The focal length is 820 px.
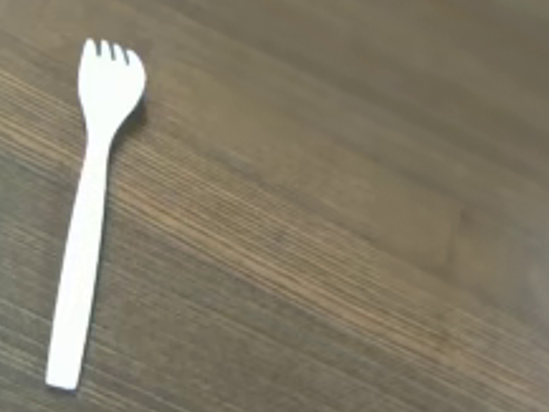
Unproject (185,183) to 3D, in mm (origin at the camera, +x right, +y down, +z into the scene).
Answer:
(-36, -10, 330)

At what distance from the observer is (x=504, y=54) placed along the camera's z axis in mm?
517

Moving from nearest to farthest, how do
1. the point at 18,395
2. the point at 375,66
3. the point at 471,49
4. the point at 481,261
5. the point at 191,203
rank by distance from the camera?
the point at 18,395, the point at 191,203, the point at 481,261, the point at 375,66, the point at 471,49

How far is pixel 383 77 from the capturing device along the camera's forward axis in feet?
1.457

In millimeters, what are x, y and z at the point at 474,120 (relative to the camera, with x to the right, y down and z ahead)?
(108, -48, 453)

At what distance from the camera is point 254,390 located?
0.933ft

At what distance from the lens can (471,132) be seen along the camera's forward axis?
1.459 ft

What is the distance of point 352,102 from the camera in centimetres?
41.6

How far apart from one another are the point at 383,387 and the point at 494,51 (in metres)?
0.279

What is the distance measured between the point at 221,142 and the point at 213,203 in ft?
0.115

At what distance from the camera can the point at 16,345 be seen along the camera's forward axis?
25.7cm

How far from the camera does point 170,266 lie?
30.2cm

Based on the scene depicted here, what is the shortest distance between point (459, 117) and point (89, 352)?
26.0cm

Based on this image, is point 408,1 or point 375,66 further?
point 408,1

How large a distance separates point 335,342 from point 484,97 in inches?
8.63

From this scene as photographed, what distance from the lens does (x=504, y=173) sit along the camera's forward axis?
17.02 inches

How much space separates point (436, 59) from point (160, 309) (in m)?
0.263

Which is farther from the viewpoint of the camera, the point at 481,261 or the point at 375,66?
the point at 375,66

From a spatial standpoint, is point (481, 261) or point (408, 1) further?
point (408, 1)

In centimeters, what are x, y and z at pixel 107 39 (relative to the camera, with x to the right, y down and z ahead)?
(-7.7, -7.6, 36.7)

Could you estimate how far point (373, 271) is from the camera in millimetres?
345

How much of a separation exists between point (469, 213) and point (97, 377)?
0.676ft

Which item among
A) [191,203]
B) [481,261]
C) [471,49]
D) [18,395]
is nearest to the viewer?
[18,395]
